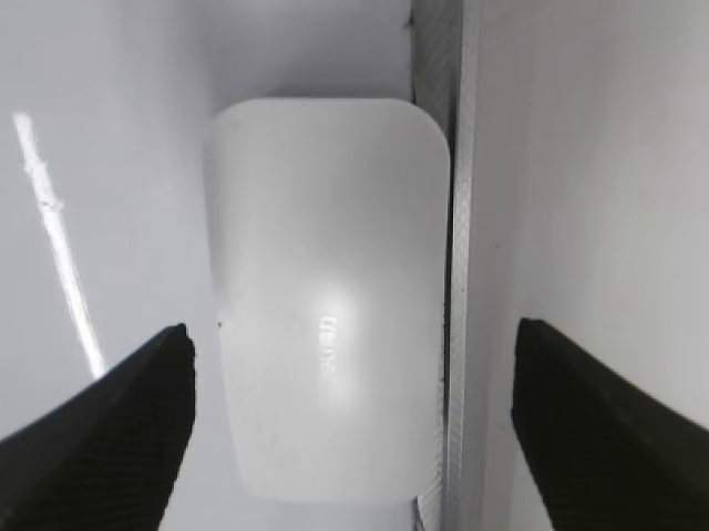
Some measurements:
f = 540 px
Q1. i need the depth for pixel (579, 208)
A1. 6.8 inches

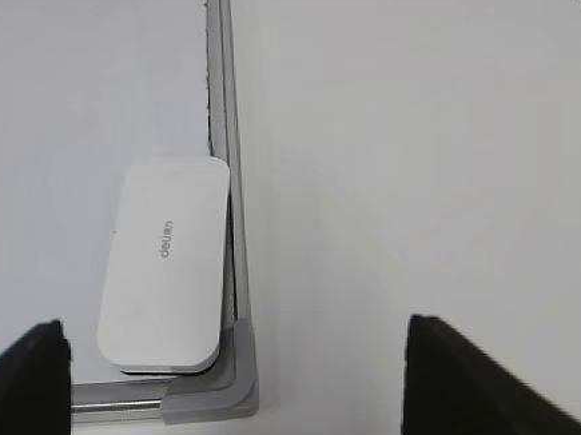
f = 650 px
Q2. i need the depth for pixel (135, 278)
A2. 13.2 inches

